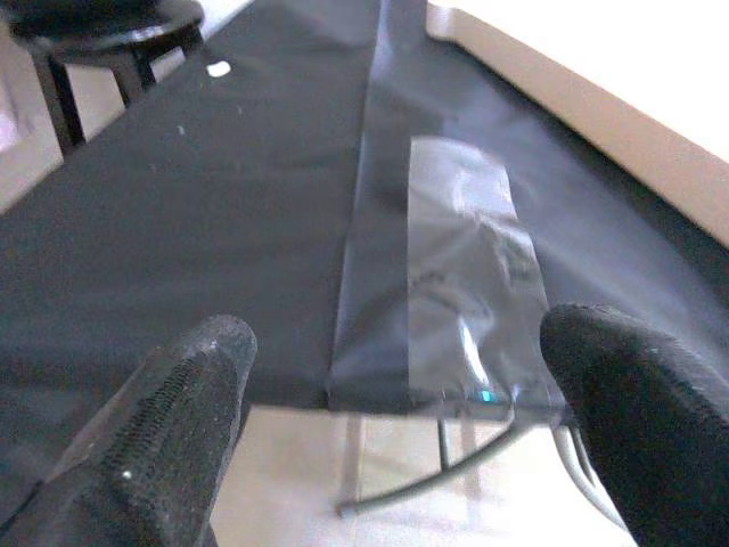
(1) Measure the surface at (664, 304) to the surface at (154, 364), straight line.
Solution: 190 mm.
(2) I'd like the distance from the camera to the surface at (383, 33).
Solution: 476 mm.
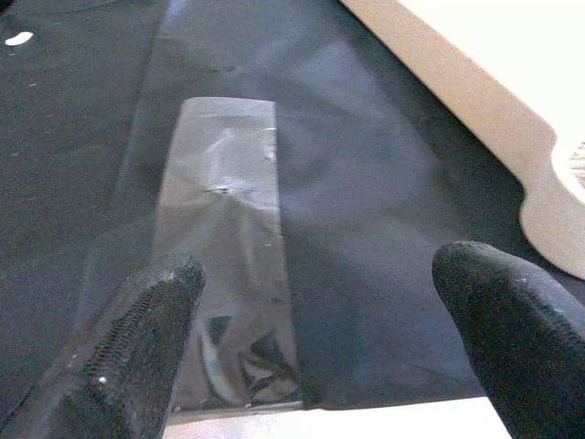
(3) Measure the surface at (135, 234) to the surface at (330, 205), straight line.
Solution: 91 mm.
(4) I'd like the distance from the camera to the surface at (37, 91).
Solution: 244 mm.
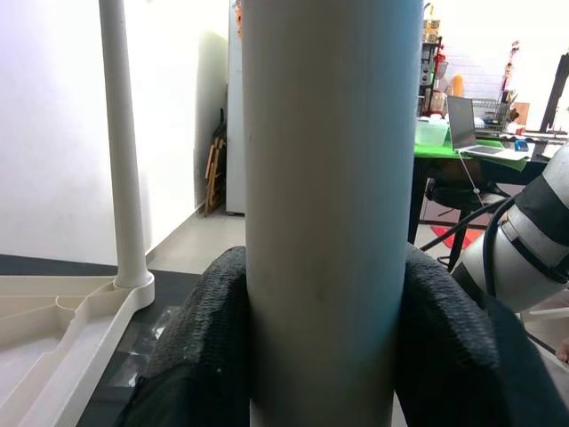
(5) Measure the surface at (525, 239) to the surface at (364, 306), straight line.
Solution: 257 mm.
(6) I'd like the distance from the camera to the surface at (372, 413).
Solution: 70 mm.
